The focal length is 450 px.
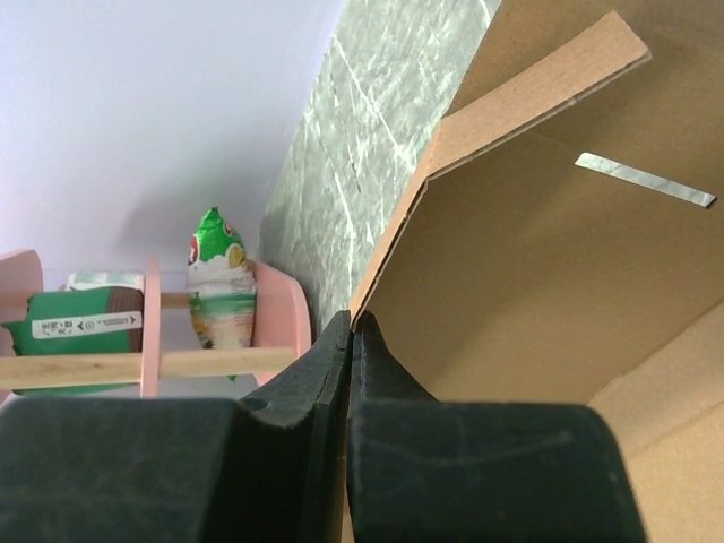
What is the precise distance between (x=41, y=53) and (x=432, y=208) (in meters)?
0.589

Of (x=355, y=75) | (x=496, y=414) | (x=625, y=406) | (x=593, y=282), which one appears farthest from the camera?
(x=355, y=75)

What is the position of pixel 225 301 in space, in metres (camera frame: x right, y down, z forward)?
(-0.225, 0.050, 0.690)

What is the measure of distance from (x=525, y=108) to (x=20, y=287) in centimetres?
72.4

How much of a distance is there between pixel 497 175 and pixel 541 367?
9.4cm

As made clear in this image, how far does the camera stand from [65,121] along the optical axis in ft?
1.932

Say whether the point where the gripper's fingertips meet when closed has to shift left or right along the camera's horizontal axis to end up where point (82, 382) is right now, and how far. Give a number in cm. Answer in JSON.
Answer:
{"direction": "left", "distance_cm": 27.9}

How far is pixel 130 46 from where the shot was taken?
0.524m

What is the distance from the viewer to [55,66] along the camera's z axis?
523mm

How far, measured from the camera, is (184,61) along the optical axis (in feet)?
1.823

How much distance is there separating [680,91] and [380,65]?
0.356 metres

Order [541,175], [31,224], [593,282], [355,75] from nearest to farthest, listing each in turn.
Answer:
[541,175] < [593,282] < [355,75] < [31,224]

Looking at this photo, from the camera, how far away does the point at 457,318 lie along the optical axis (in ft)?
0.549

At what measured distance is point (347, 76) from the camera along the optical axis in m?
0.506

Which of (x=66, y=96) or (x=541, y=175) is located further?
(x=66, y=96)

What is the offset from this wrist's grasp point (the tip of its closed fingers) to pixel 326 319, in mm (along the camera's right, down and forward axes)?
(-47, 41, 380)

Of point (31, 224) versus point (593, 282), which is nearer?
point (593, 282)

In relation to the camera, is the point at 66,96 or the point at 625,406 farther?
the point at 66,96

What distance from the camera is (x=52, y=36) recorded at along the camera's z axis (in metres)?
0.494

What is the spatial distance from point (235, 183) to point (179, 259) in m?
0.258

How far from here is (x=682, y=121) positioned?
0.125m

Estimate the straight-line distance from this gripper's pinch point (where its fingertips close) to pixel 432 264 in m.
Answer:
0.033

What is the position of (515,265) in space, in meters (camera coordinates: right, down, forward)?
(0.051, -0.001, 0.157)

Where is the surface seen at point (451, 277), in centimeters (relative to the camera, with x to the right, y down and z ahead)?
(2.8, 0.3, 15.6)

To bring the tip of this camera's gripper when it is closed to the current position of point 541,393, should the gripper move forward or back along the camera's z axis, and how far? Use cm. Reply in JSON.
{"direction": "forward", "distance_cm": 5.2}

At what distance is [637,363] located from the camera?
0.193m

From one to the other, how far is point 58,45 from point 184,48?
136mm
